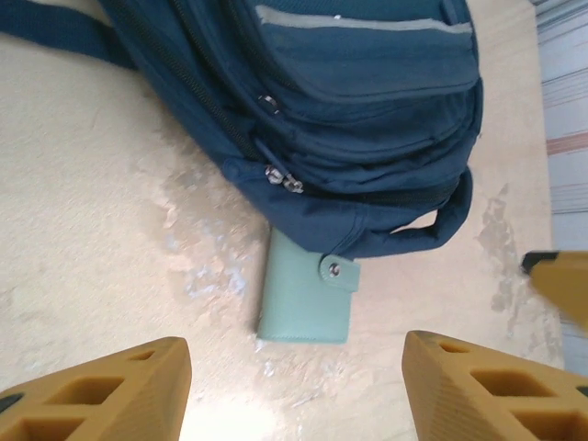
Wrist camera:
**Sliding the camera sideways to centre the navy strap near (48, 25), which way should it move, right or left?
1) left
2) right**
1) left

**To keep a napkin apart from the navy strap near (48, 25), which side of the photo, left or right, should it be placed on?
1) left
2) right**
2) right

